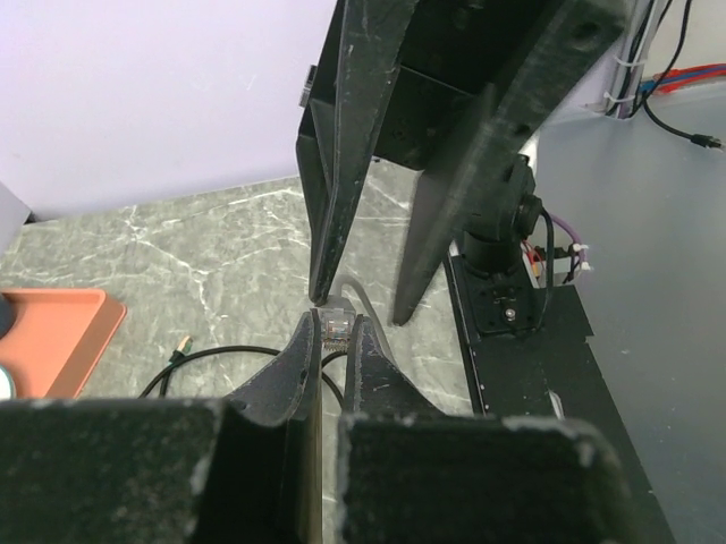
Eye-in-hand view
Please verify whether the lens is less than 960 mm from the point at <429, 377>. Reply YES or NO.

YES

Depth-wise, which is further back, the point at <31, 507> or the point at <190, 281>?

point at <190, 281>

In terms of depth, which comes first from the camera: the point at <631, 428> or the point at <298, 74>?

point at <631, 428>

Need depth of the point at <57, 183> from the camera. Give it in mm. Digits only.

756

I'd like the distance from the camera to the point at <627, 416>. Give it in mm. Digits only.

396

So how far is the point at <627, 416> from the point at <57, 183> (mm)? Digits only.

891

